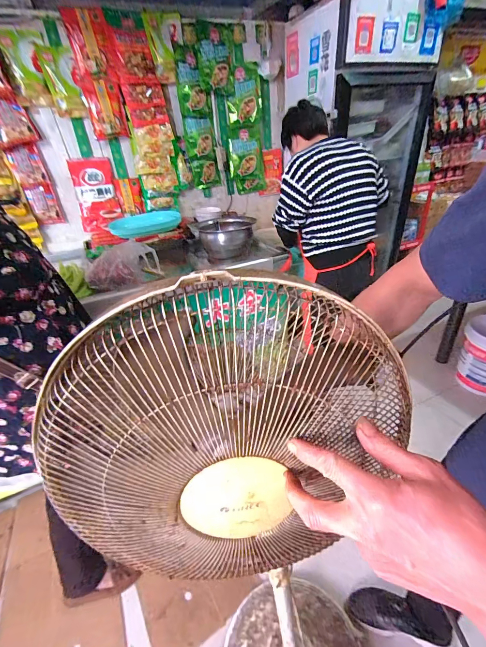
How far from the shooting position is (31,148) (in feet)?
4.32

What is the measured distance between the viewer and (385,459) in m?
0.26

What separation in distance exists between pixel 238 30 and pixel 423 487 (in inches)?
75.86

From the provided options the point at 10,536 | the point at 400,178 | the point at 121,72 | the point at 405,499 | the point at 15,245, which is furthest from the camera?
the point at 400,178

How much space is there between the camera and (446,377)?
1.67 meters

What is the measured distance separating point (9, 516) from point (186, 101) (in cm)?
198.2

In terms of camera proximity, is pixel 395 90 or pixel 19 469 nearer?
pixel 19 469

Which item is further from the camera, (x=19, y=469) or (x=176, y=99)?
(x=176, y=99)

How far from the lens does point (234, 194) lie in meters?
1.81

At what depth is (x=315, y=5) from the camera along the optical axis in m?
1.21

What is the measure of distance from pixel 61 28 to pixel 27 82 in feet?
0.82

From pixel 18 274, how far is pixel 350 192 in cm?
109.6

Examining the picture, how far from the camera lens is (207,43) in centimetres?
140.9

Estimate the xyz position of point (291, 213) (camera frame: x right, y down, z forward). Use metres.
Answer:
(0.194, -0.440, 1.210)

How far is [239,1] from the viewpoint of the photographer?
4.332 feet

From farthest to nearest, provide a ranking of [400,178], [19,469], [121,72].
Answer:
[400,178], [121,72], [19,469]

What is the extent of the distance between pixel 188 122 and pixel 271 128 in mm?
471

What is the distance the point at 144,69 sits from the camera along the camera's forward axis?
4.369 feet

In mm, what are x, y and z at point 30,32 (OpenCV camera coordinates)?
(-849, -1164, 1210)

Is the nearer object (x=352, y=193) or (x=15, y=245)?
(x=15, y=245)

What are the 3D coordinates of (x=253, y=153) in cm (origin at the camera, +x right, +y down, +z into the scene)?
(6.2, -96.4, 171.0)

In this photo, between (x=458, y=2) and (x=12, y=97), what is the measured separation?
183.0cm

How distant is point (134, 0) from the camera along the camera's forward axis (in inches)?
45.43
